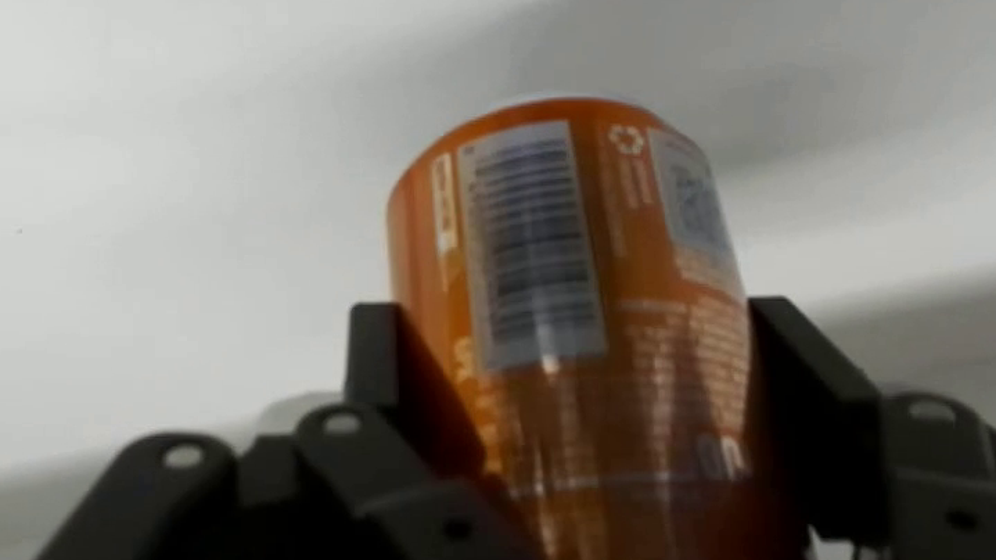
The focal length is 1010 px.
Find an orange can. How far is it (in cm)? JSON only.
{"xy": [590, 355], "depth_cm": 13.2}
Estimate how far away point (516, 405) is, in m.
0.133
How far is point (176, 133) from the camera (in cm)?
22.6
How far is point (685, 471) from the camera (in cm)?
12.5
